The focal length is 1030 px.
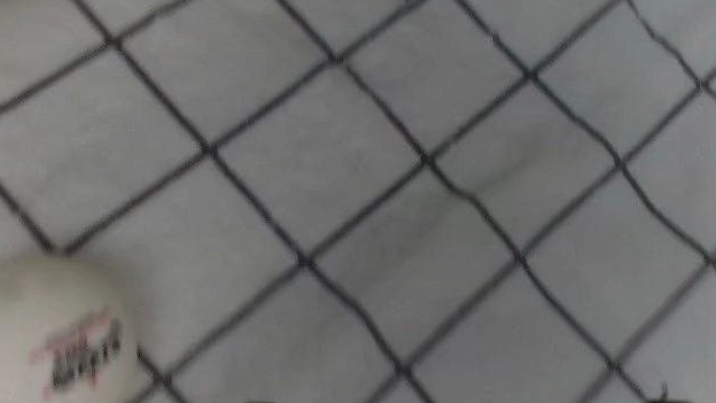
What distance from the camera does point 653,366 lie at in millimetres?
291

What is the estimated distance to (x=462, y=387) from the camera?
0.274 meters

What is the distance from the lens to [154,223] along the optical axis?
266 mm

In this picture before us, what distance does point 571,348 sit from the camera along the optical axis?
0.941 feet

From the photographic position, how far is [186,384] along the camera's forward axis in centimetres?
25.8

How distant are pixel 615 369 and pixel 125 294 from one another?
5.31 inches

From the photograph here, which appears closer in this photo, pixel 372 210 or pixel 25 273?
pixel 25 273

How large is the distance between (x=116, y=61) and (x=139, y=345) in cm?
7.8

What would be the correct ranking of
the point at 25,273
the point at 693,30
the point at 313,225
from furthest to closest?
1. the point at 693,30
2. the point at 313,225
3. the point at 25,273

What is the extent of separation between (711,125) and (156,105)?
17.8 centimetres

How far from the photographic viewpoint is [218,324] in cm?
26.3

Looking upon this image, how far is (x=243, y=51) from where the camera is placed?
29.6cm

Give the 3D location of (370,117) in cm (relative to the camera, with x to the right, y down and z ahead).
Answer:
(0.4, -2.4, 29.8)

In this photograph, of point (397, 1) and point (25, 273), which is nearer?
point (25, 273)

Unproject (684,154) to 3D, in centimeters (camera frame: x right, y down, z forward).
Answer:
(10.5, -1.5, 32.6)

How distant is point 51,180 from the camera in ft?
0.873

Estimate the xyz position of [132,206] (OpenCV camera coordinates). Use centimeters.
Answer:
(-5.6, 0.1, 26.6)

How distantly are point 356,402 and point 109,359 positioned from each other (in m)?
0.067

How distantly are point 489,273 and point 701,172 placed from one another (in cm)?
8.7

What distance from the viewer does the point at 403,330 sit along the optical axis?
0.276m

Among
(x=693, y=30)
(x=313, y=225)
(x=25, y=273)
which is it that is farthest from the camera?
(x=693, y=30)

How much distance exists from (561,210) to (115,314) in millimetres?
138
